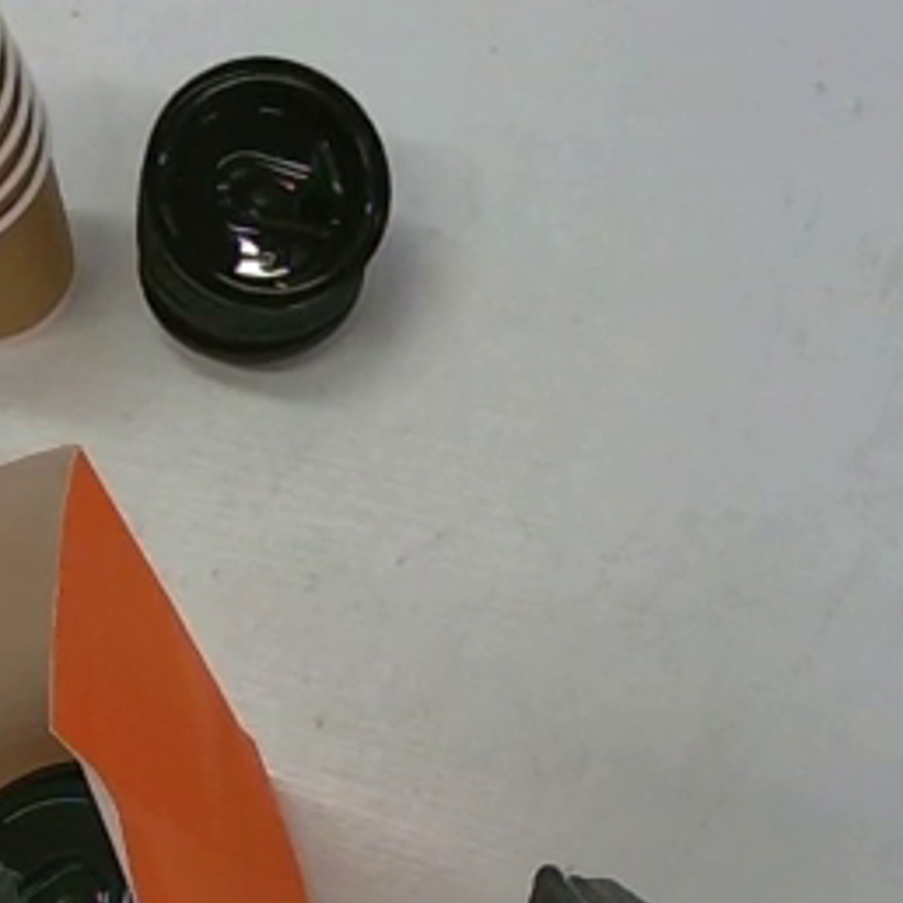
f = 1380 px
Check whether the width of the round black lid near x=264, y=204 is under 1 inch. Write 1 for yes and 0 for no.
0
